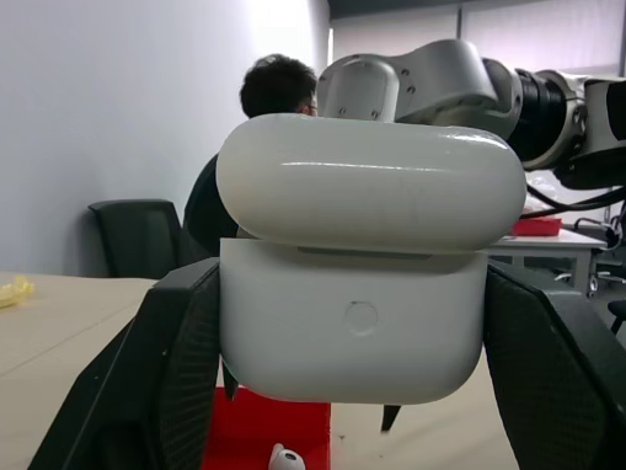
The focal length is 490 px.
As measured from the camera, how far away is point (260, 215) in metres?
0.081

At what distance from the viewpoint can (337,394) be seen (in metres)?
0.091

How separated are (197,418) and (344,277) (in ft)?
0.112

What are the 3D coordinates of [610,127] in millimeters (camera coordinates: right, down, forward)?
(196, -71, 316)

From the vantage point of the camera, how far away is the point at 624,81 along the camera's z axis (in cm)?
31.2

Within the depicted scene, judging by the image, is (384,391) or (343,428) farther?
(343,428)

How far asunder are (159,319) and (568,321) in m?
0.060

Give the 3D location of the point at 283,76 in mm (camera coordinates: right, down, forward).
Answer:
(-73, -387, 1192)

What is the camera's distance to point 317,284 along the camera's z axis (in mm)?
88

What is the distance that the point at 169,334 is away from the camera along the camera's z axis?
6.8cm

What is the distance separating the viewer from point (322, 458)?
0.277 meters

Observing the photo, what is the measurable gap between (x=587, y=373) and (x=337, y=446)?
0.859 feet

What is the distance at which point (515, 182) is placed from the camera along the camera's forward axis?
0.081 metres

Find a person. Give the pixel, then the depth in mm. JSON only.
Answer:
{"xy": [274, 84], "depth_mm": 1187}

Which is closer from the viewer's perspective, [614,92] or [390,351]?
[390,351]

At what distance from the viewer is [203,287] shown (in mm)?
84

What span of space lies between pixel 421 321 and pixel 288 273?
0.026 metres

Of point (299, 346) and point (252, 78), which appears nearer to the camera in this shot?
point (299, 346)
